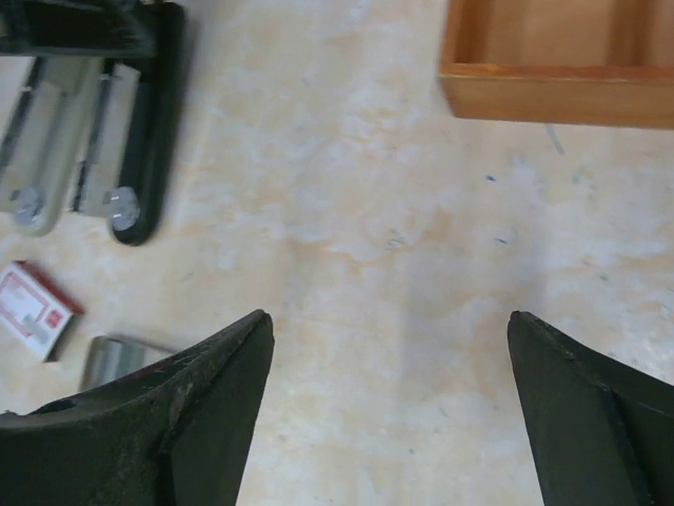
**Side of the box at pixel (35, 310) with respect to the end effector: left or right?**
left

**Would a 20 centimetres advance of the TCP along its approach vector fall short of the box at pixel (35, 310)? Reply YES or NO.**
NO

